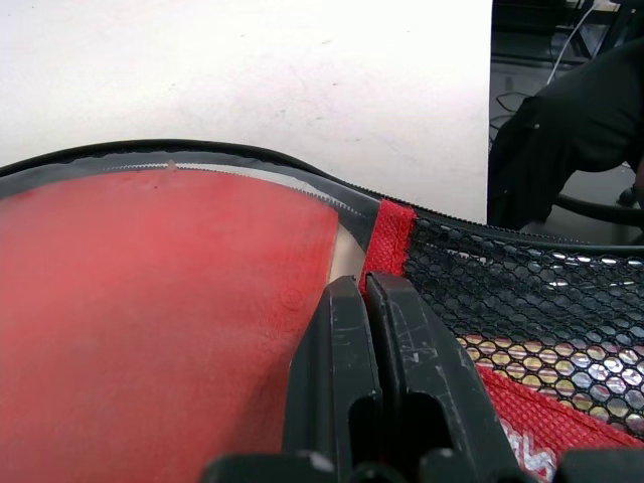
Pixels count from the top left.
Query: Need to know the nearer one: point (x=637, y=309) or point (x=447, y=387).
Result: The nearer one is point (x=447, y=387).
Query: Need to know the nearer one: point (x=110, y=172) or point (x=462, y=145).
Result: The nearer one is point (x=110, y=172).
Query: Need to know the nearer one: point (x=291, y=101) or point (x=392, y=249).
Result: The nearer one is point (x=392, y=249).
Query: Say how far point (x=262, y=362) is from point (x=291, y=101).
Result: ~19.6 centimeters
Query: How distant is point (x=447, y=387) from point (x=392, y=249)?
Result: ~5.6 centimeters
Query: What depth would a depth sensor at the camera report for point (x=262, y=362)?
Result: 9.1 centimeters from the camera.
